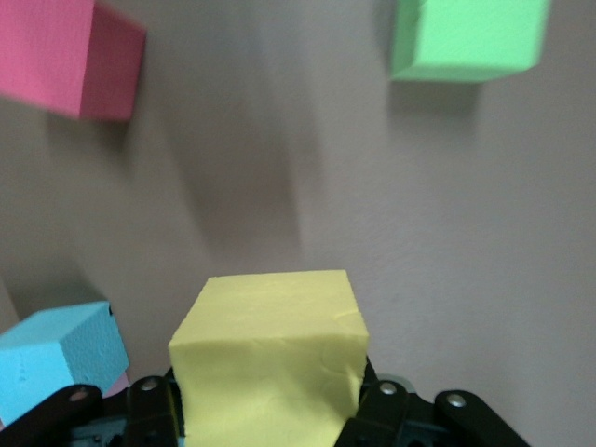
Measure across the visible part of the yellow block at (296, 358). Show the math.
Physical size ≈ 6.1 cm
Edges: (171, 358), (365, 358)
Size in the image = 365 - 171 = 194 px
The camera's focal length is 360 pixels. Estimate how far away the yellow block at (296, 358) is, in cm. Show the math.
Distance = focal length * physical size / size in the image = 360 * 6.1 / 194 = 11.3 cm
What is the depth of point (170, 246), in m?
0.269
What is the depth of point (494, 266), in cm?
26.6
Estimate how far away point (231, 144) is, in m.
0.250
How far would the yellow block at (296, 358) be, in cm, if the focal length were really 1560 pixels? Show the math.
Distance = focal length * physical size / size in the image = 1560 * 6.1 / 194 = 49.1 cm
